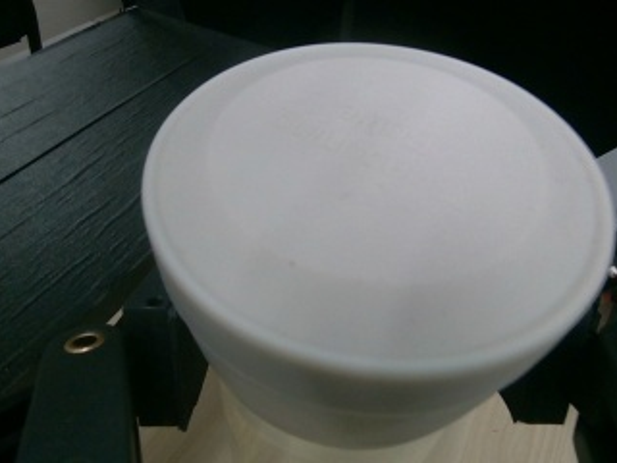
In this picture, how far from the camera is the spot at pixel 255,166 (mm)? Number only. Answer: 63
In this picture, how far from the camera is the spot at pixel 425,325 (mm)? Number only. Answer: 50
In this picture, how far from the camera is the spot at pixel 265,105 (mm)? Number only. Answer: 72
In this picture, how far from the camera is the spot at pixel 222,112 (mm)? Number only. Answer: 70
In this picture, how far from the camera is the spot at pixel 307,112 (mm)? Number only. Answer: 71
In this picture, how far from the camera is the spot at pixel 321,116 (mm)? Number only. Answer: 71
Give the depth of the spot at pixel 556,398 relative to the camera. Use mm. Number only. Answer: 77
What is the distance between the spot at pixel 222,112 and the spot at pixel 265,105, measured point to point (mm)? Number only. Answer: 7
